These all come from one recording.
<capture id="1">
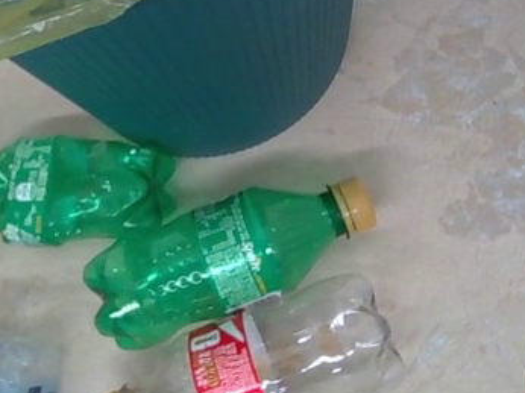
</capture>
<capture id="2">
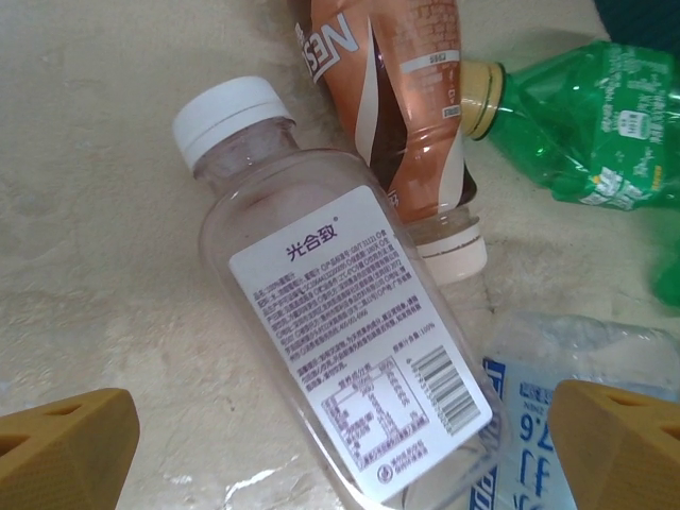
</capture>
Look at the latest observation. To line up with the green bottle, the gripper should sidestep right.
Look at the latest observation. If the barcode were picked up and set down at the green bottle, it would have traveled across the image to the right.
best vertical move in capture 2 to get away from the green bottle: down
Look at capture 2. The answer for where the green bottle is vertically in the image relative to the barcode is up.
